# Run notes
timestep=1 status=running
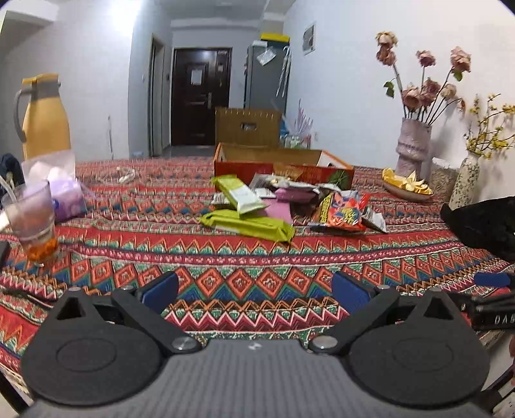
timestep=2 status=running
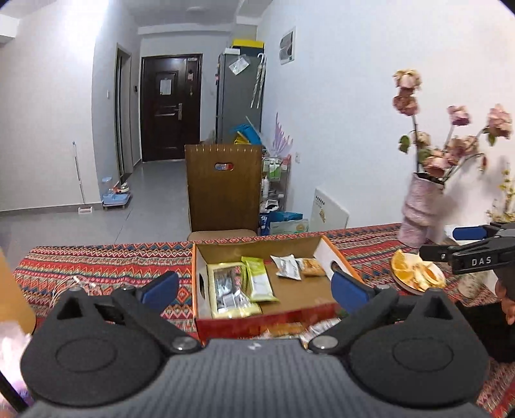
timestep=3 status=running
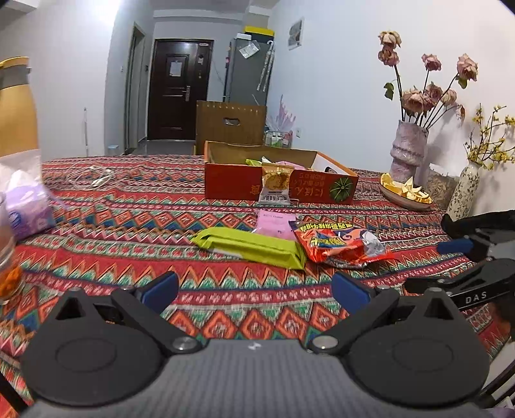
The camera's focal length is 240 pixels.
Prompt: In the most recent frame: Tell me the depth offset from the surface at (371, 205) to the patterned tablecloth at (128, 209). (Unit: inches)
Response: -6.2

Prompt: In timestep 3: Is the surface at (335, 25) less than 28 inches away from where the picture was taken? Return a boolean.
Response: False

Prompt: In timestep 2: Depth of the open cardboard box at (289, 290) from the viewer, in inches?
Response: 19.9

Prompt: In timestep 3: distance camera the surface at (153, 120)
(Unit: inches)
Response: 161.8

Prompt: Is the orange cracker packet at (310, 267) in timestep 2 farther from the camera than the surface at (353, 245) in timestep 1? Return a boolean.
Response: True

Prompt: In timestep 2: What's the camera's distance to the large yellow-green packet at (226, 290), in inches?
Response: 18.9

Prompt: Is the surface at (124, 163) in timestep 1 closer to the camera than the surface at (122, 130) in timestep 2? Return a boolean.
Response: True

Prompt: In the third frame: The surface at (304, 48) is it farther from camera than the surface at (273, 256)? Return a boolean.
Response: True

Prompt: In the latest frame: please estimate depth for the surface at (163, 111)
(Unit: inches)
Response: 161.3

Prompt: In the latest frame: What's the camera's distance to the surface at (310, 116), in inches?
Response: 68.9

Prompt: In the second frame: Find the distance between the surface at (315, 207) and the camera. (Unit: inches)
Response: 63.7

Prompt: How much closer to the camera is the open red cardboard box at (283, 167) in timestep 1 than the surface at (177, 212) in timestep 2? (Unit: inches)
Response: 76.6

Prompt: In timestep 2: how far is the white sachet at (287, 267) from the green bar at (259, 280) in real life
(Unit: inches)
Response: 3.4

